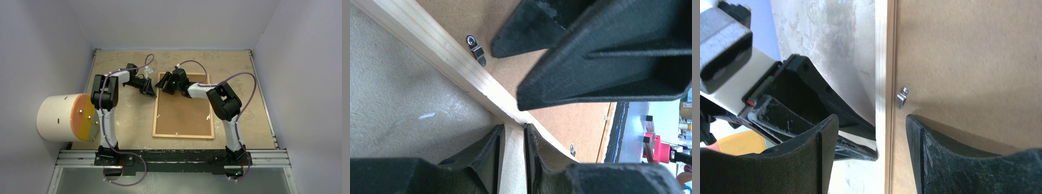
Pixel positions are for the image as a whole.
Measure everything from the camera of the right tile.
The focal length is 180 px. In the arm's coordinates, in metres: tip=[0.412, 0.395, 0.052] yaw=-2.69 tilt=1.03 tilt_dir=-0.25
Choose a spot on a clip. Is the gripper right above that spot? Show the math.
Clip: pixel (901, 97)
Going straight down, the gripper lands at: (890, 112)
Gap right in the picture ≈ 0.010 m
Gap up in the picture ≈ 0.016 m
Picture right, in the arm's axes = (cos(yaw), sin(yaw)) = (cos(-2.69), sin(-2.69)) = (-0.900, -0.436)
Picture up, in the arm's axes = (-sin(yaw), cos(yaw)) = (0.436, -0.900)
Move = gap right × picture right + gap up × picture up = 0.010 × (-0.900, -0.436) + 0.016 × (0.436, -0.900) = (-0.002, -0.019) m
Target = tip + move = (0.412, 0.395) + (-0.002, -0.019) = (0.410, 0.376) m
Distance to move = √((-0.002)² + (-0.019)²) = 0.019 m
Lined up (within 0.02 m)? 0.019 < 0.02, so yes
